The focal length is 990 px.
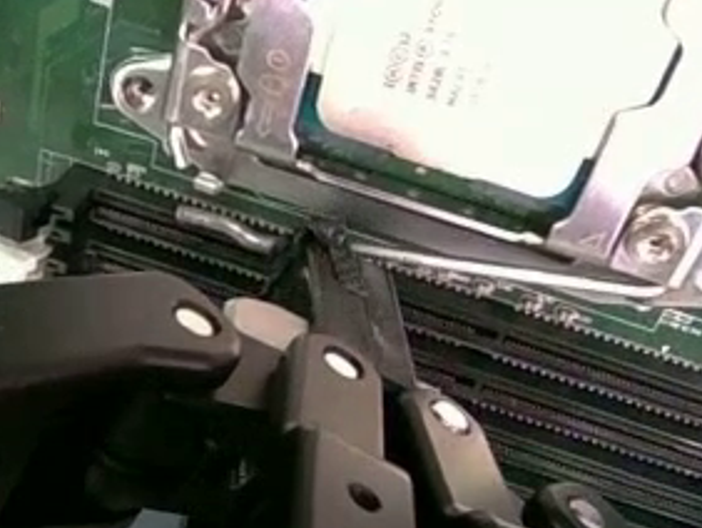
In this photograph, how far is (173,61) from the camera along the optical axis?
0.496ft

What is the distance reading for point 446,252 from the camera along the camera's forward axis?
161 mm

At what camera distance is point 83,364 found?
0.095m

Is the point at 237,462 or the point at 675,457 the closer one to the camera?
the point at 237,462

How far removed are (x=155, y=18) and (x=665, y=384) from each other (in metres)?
0.101

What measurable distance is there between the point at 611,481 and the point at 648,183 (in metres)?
0.058

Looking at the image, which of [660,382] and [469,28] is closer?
[469,28]

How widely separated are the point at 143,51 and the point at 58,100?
0.018m

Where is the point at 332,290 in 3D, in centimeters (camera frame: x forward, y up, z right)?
(14.3, -0.4, -0.3)

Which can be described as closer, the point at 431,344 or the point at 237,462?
the point at 237,462

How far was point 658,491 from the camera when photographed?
175 mm

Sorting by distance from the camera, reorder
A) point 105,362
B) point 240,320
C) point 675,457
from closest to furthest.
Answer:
point 105,362
point 240,320
point 675,457

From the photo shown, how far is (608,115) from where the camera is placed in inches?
5.58

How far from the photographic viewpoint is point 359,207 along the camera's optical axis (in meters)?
0.161

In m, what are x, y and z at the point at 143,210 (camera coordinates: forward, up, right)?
(0.163, 0.009, -0.035)

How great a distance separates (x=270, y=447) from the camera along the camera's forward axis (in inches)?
4.14

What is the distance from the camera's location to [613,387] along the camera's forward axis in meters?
0.168

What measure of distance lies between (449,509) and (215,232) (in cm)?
7.3

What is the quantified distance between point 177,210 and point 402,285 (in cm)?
3.9

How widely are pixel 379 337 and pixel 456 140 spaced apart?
0.031 meters

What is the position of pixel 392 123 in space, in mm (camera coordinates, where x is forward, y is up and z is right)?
(146, 20, 6)

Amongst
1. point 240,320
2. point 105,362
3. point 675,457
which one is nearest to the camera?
point 105,362

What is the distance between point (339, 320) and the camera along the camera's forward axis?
0.447 feet
